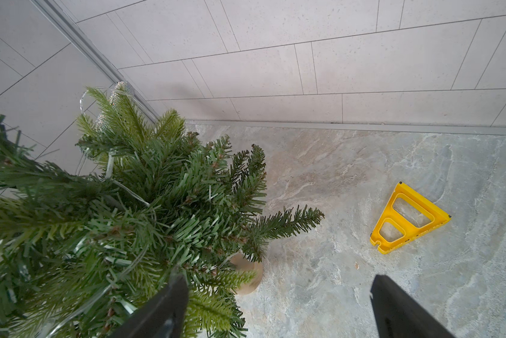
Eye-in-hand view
**What left-right shift would put the TCP in line with the tree? In centimeters, please.**
left by 12.4 cm

**How far must I push the gripper forward so the fingertips line up with the tree? In centimeters, please.**
4.0 cm

